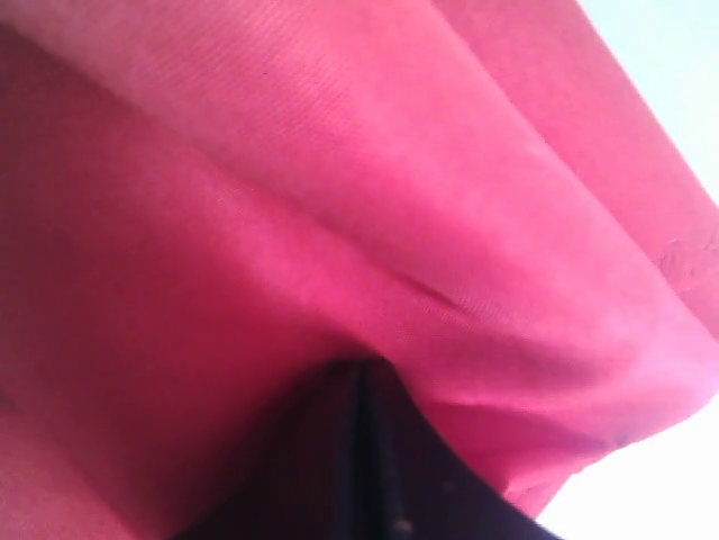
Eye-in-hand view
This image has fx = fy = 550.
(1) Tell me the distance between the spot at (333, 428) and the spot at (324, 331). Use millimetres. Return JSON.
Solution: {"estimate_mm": 25}
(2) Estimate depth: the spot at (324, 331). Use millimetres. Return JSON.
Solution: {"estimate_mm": 110}
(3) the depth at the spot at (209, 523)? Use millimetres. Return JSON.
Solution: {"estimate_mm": 63}
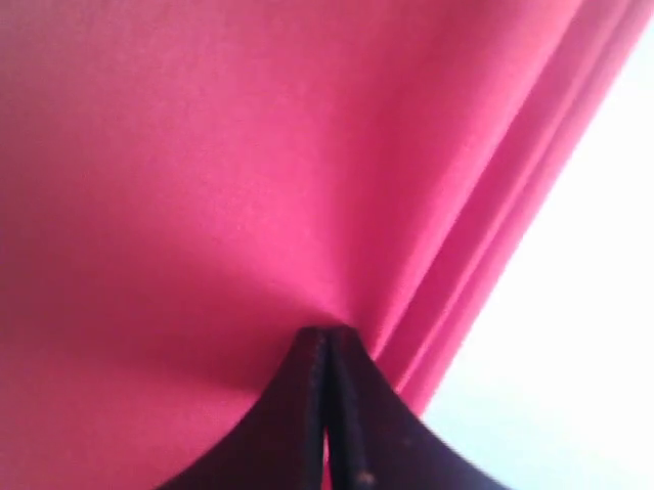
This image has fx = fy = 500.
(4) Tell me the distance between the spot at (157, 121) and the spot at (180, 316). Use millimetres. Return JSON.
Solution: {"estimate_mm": 42}
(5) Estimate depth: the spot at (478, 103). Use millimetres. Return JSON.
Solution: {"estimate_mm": 104}
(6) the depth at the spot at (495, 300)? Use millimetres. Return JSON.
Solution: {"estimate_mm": 124}
